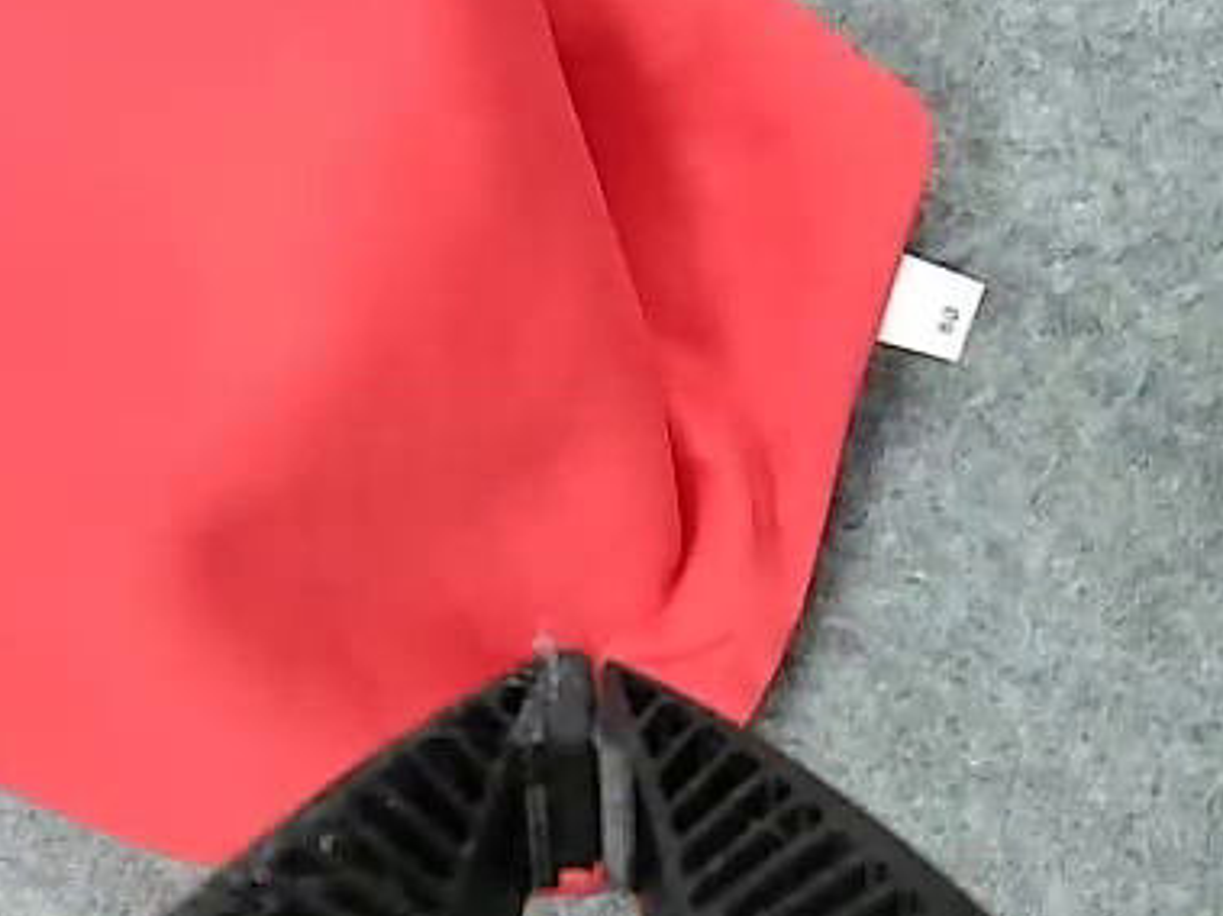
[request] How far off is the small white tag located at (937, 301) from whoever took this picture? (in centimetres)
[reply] 25 centimetres.
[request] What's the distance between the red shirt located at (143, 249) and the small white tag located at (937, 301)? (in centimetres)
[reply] 13 centimetres.
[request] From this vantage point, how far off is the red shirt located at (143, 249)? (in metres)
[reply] 0.19 metres.
